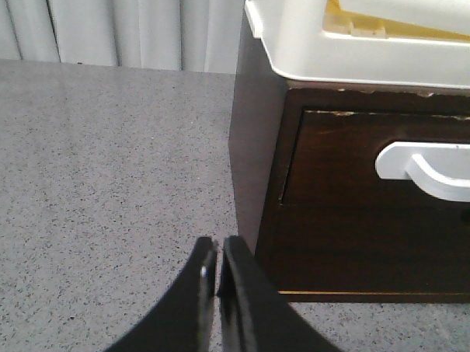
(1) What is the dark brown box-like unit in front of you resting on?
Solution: A speckled grey surface
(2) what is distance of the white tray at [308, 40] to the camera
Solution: 21.8 cm
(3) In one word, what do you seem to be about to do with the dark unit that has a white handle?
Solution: Opening
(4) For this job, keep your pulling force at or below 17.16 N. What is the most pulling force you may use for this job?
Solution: The most pulling force I may use is 17.16 N.
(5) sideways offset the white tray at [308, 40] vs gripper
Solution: right 5.1 cm
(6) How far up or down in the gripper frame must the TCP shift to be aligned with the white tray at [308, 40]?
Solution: up 5.7 cm
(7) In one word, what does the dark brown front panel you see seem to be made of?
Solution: Wood
